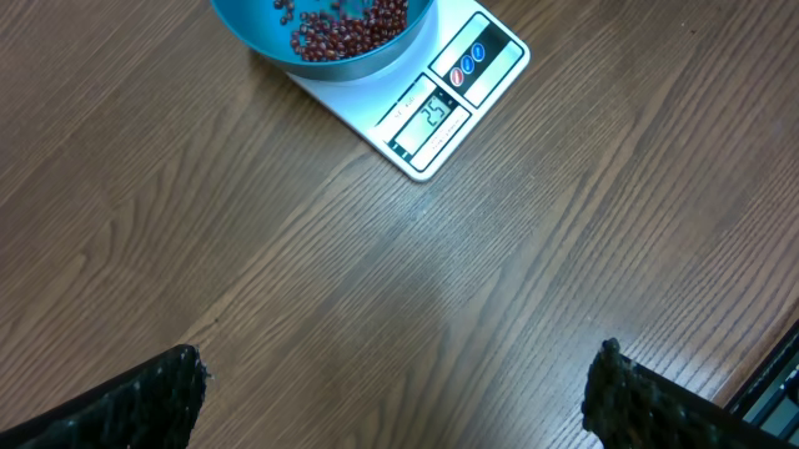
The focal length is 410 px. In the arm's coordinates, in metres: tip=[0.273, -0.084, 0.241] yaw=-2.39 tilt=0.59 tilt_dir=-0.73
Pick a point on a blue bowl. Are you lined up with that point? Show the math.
Blue bowl: at (362, 66)
Going straight down, the gripper lands at: (415, 304)
Offset right in the picture ≈ -0.036 m
Offset up in the picture ≈ 0.168 m
Picture right, in the arm's axes = (cos(yaw), sin(yaw)) = (cos(-2.39), sin(-2.39)) = (-0.731, -0.683)
Picture up, in the arm's axes = (-sin(yaw), cos(yaw)) = (0.683, -0.731)
Move = offset right × picture right + offset up × picture up = -0.036 × (-0.731, -0.683) + 0.168 × (0.683, -0.731) = (0.141, -0.098) m
New position = tip + move = (0.273, -0.084) + (0.141, -0.098) = (0.414, -0.182) m
Distance to move = √(0.141² + (-0.098)²) = 0.172 m
Lined up (within 0.02 m)? 0.172 ≥ 0.02, so no
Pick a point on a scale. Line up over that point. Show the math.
Scale: at (415, 106)
Going straight down, the gripper lands at: (415, 304)
Offset right in the picture ≈ -0.001 m
Offset up in the picture ≈ 0.165 m
Picture right, in the arm's axes = (cos(yaw), sin(yaw)) = (cos(-2.39), sin(-2.39)) = (-0.731, -0.683)
Picture up, in the arm's axes = (-sin(yaw), cos(yaw)) = (0.683, -0.731)
Move = offset right × picture right + offset up × picture up = -0.001 × (-0.731, -0.683) + 0.165 × (0.683, -0.731) = (0.113, -0.120) m
New position = tip + move = (0.273, -0.084) + (0.113, -0.120) = (0.386, -0.204) m
Distance to move = √(0.113² + (-0.120)²) = 0.165 m
Already lined up (within 0.02 m)? 0.165 ≥ 0.02, so no
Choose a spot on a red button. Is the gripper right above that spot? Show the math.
Red button: at (456, 75)
Going straight down, the gripper lands at: (415, 304)
Offset right in the picture ≈ 0.034 m
Offset up in the picture ≈ 0.193 m
Picture right, in the arm's axes = (cos(yaw), sin(yaw)) = (cos(-2.39), sin(-2.39)) = (-0.731, -0.683)
Picture up, in the arm's axes = (-sin(yaw), cos(yaw)) = (0.683, -0.731)
Move = offset right × picture right + offset up × picture up = 0.034 × (-0.731, -0.683) + 0.193 × (0.683, -0.731) = (0.107, -0.164) m
New position = tip + move = (0.273, -0.084) + (0.107, -0.164) = (0.380, -0.248) m
Distance to move = √(0.107² + (-0.164)²) = 0.196 m
Lined up (within 0.02 m)? 0.196 ≥ 0.02, so no
